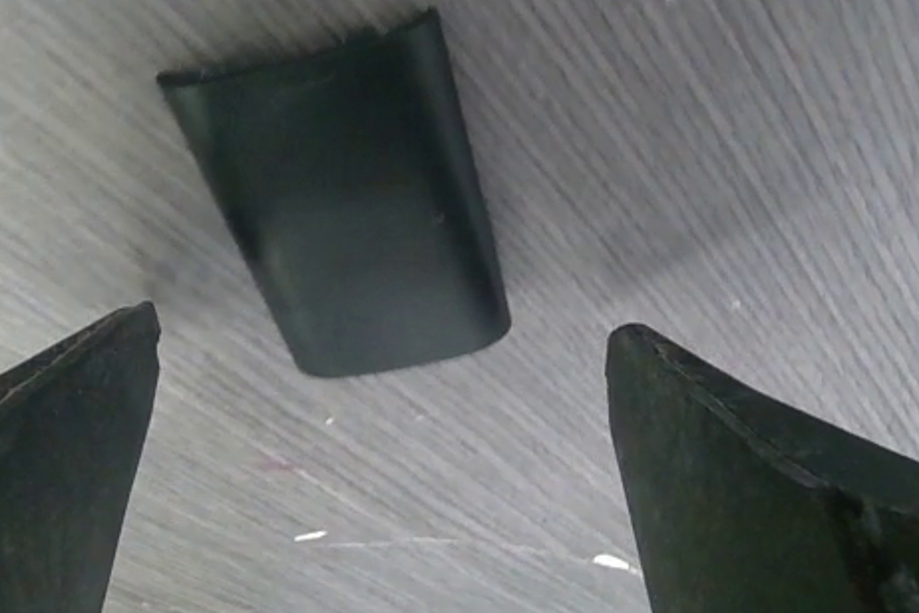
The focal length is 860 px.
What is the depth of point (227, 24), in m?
0.115
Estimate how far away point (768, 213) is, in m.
0.144
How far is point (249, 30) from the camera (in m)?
0.115
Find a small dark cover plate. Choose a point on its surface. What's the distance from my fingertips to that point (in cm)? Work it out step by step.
Where the fingertips would meet: at (376, 329), depth ~ 14.9 cm
Small dark cover plate: at (329, 130), depth ~ 12.0 cm
Ahead = object depth - fingertip depth = 12.0 - 14.9 = -2.9 cm
Right of the fingertips ~ -0.6 cm
Down from the fingertips ~ -3.1 cm
Distance = sqrt(ahead**2 + right**2 + down**2) = sqrt((-2.9)**2 + (-0.6)**2 + (-3.1)**2) = 4.3 cm
